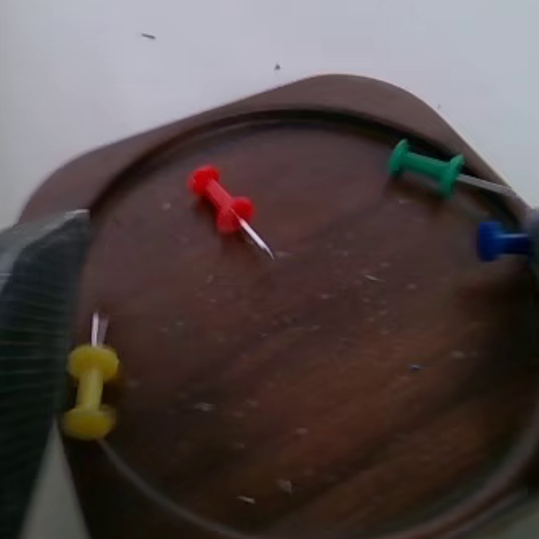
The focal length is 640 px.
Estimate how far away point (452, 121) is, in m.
0.145
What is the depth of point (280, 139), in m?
0.140
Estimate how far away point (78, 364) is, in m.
0.100
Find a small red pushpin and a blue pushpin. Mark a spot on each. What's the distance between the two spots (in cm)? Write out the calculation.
Small red pushpin: at (235, 211), depth ≈ 12.5 cm
Blue pushpin: at (496, 243), depth ≈ 11.1 cm
Gap across the image ≈ 4.6 cm
Depth gap = 12.5 - 11.1 = 1.4 cm
Straight-line distance = √(gap across the image² + depth gap²) = √(4.6² + 1.4²) = 4.8 cm
